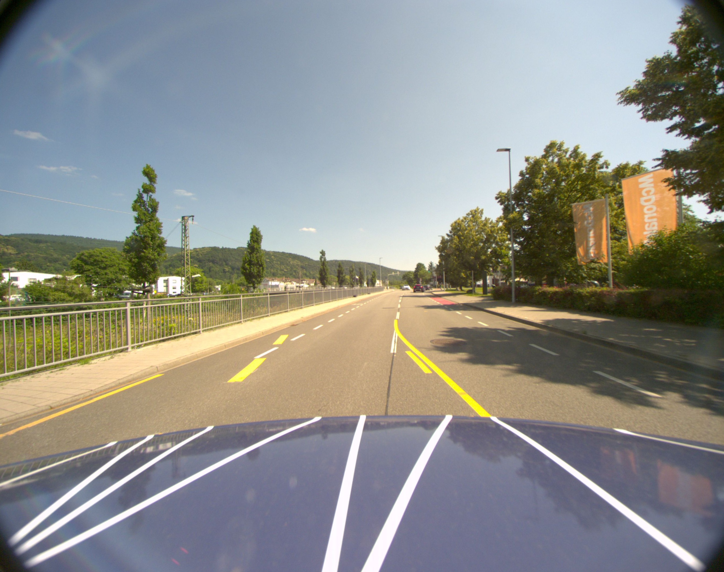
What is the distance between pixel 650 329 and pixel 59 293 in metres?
97.9

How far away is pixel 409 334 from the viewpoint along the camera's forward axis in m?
8.41

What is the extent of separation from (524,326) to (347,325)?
272 inches

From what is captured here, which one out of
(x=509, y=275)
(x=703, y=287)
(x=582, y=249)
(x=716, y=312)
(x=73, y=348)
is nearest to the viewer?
(x=73, y=348)

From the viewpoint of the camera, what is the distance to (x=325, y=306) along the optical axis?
20.9 m

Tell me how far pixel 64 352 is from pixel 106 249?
97464 mm

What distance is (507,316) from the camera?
11.2m

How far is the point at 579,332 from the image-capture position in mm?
7410

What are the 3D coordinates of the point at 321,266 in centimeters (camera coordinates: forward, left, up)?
(2962, 487, 263)

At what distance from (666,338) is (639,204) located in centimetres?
869

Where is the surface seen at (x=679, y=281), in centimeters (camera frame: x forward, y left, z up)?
(857, -1066, 26)

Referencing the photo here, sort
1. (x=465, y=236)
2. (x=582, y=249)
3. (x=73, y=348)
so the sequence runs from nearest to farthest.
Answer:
(x=73, y=348) < (x=582, y=249) < (x=465, y=236)

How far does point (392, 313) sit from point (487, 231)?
21.7m

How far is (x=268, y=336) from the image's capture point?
9298 millimetres

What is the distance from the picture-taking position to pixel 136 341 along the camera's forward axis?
7.14m

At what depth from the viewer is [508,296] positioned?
59.1 ft

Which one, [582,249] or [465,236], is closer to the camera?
[582,249]

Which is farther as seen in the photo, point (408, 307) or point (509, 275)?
point (509, 275)

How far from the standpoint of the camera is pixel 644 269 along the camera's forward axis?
9.73 m

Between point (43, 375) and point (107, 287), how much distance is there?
92.1 metres

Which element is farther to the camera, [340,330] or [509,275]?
[509,275]

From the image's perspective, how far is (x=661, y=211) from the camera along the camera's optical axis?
1087cm

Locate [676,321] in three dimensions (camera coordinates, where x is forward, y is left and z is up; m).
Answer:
(7.27, -8.95, -0.92)
